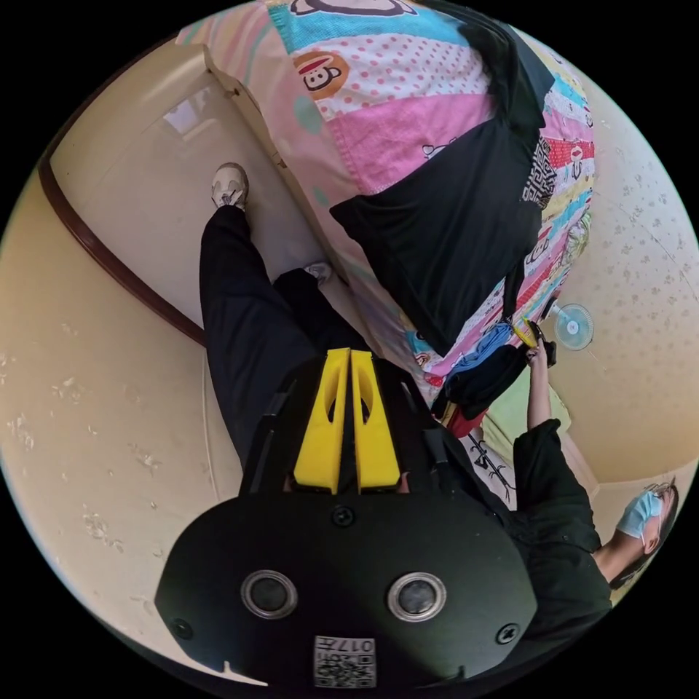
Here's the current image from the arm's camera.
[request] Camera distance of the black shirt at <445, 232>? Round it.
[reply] about 0.24 m
